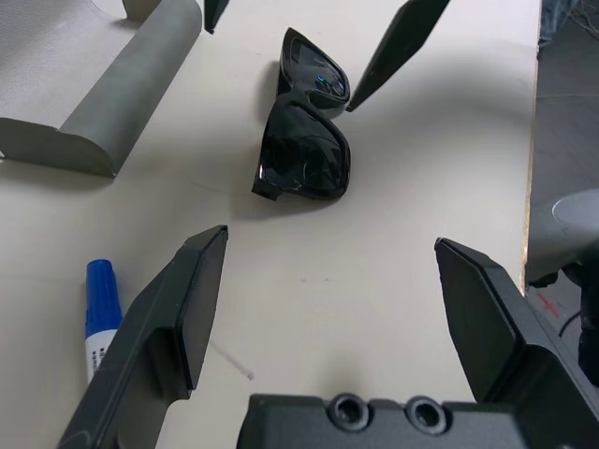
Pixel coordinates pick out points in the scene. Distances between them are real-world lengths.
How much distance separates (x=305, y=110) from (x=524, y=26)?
33.7cm

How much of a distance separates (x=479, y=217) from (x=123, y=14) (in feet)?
0.97

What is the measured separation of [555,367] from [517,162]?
0.727ft

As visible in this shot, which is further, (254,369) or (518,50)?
(518,50)

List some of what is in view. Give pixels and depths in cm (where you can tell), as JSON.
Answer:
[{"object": "black plastic sunglasses", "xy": [304, 137], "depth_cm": 21.0}, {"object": "grey oblong glasses case", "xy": [112, 102]}]

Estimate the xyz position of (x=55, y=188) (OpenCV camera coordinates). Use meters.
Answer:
(-0.121, -0.019, 0.182)

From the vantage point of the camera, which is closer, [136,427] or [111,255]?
[136,427]

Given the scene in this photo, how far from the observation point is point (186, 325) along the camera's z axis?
0.267 feet

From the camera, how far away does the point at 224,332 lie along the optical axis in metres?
0.15

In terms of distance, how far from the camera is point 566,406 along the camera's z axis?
70 millimetres

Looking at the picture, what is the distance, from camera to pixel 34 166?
0.620 ft

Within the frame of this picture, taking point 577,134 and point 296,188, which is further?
point 577,134

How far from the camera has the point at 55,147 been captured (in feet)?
0.59

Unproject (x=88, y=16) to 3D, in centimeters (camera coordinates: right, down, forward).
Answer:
(-15.5, -15.6, 27.0)

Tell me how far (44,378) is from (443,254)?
0.14 meters

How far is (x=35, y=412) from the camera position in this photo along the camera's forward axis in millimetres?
125

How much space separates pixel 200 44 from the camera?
27.9 centimetres

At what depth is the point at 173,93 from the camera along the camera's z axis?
0.24m
